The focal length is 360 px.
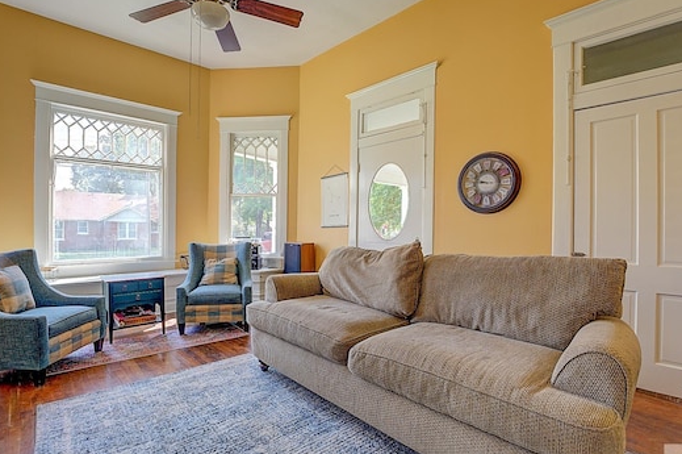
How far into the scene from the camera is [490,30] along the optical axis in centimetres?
330

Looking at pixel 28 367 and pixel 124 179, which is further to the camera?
pixel 124 179

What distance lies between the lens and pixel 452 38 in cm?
357

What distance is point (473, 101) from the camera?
3.41 meters

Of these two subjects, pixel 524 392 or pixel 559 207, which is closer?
pixel 524 392

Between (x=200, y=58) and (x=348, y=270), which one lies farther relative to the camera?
(x=200, y=58)

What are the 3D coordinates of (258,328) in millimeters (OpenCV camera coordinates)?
(-630, 762, 2700)

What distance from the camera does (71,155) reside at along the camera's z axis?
405cm

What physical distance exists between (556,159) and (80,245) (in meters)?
4.91

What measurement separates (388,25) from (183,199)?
11.0 ft

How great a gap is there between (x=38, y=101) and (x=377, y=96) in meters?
3.72

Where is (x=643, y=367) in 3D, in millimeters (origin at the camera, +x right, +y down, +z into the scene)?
(2065, 968, 2627)

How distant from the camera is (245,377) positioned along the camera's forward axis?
2.66m

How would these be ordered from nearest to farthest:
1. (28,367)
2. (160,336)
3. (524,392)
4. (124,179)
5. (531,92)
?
(524,392) < (28,367) < (531,92) < (160,336) < (124,179)

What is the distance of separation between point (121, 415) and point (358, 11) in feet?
13.7

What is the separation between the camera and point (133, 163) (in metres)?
4.50

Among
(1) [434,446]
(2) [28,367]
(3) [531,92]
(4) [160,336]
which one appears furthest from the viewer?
(4) [160,336]

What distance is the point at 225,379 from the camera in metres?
2.60

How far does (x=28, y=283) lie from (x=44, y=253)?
1079 mm

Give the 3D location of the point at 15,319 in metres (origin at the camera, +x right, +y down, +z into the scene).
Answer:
(-2.29, 0.65, 2.42)

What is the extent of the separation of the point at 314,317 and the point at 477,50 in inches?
110

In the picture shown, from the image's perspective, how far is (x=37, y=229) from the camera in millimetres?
3775

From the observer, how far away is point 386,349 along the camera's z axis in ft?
6.04
